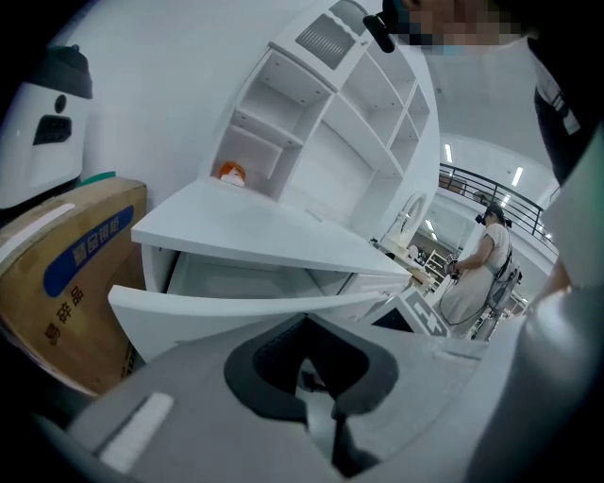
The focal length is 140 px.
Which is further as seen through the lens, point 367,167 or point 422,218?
point 422,218

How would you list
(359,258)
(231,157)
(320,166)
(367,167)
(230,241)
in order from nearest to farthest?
(230,241) → (359,258) → (231,157) → (320,166) → (367,167)

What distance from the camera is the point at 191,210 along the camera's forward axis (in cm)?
18.0

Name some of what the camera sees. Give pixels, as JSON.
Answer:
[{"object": "drawer", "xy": [237, 316]}]

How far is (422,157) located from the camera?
1065 mm

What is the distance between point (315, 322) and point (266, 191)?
0.63 metres

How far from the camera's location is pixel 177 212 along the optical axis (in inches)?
6.22

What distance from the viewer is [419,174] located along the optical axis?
1.18 meters

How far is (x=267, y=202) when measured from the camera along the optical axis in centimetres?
47.4

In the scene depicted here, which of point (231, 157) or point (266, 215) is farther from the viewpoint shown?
point (231, 157)

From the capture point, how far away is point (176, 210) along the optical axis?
0.16 m

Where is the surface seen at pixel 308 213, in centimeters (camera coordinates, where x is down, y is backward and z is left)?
(-15.3, -72.3, -2.9)

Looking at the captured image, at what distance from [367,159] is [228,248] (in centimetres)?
98.9

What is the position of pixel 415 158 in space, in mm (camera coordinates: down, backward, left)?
(-812, -1024, -1072)

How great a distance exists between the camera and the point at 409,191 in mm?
1243

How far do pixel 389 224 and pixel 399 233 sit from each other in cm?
22.7

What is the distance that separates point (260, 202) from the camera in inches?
16.76

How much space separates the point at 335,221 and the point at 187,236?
3.023 feet
